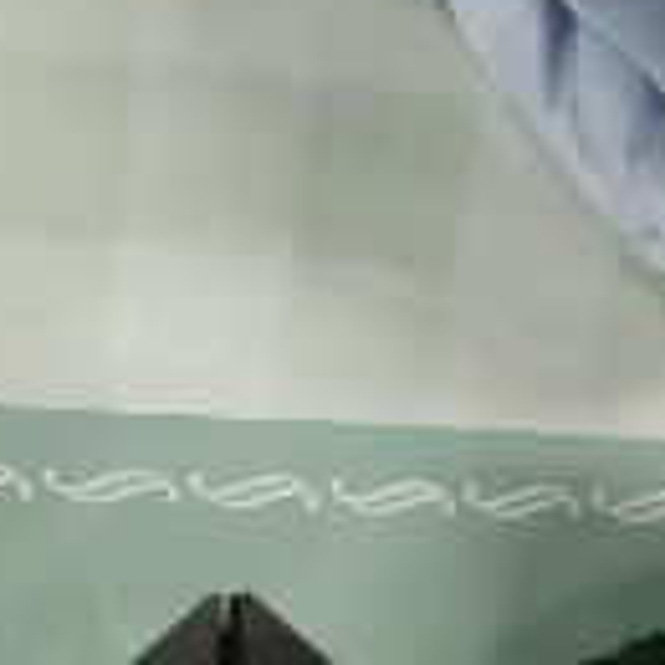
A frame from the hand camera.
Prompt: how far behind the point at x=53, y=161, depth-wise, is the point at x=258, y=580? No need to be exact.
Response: 4 cm behind.

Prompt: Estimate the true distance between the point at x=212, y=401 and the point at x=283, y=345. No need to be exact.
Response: Estimated: 2 cm.

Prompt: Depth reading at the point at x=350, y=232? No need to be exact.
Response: Somewhere near 30 cm.

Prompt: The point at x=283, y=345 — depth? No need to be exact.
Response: Maybe 30 cm.

